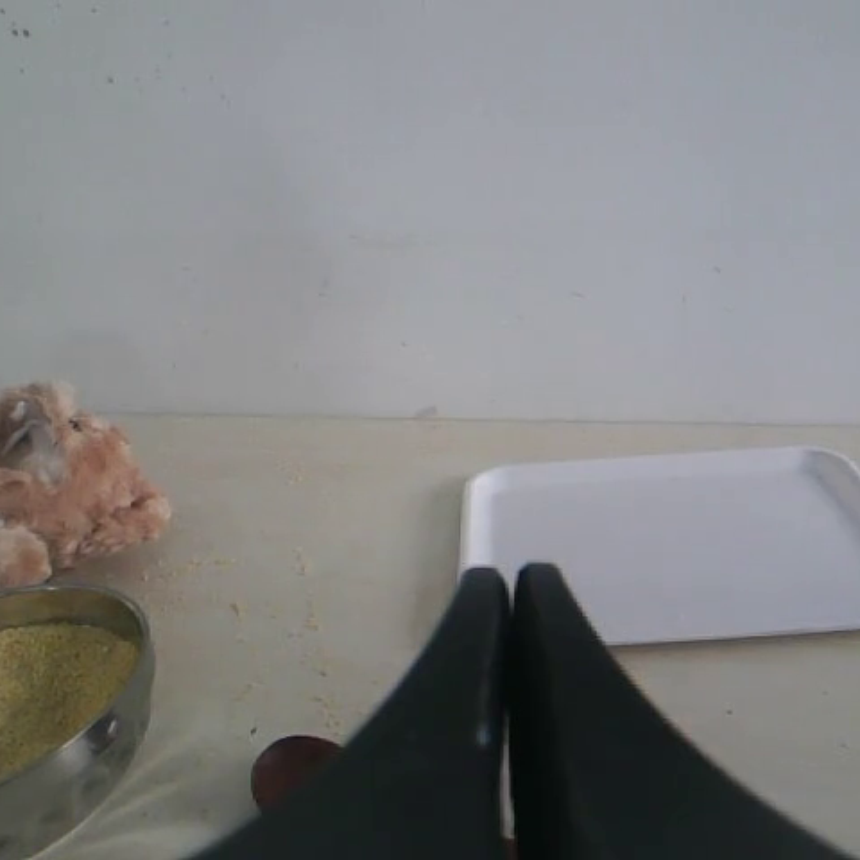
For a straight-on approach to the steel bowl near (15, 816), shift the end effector 17.7cm left and 18.2cm down.
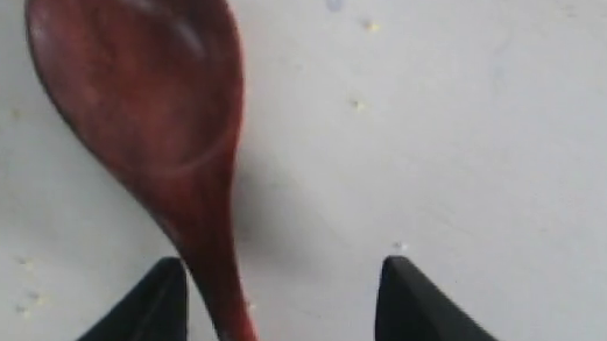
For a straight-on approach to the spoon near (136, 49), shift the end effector 2.8cm left and 5.1cm up.
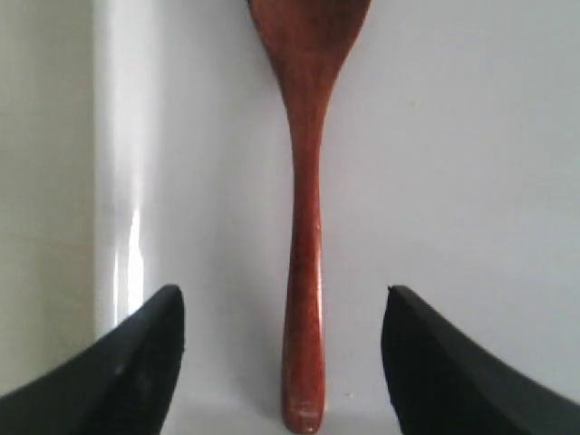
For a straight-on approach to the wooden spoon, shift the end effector 0.7cm right and 7.1cm up.
